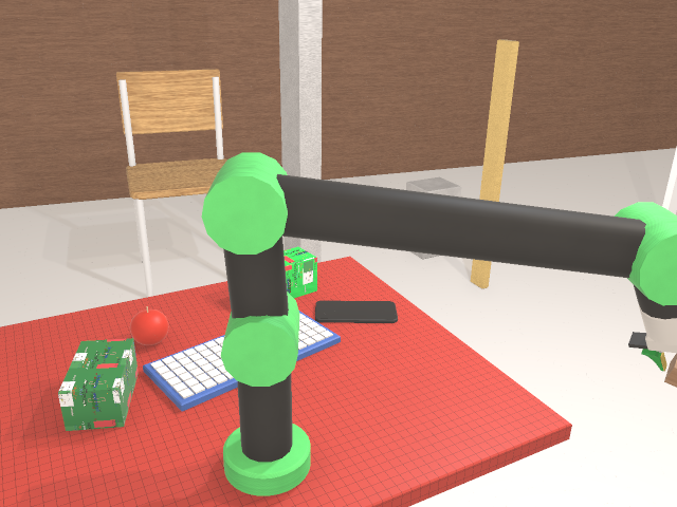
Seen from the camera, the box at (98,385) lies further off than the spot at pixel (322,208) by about 21.8 centimetres.
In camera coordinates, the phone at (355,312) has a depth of 115.9 centimetres.
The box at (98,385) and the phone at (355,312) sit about 48.2 centimetres from each other.
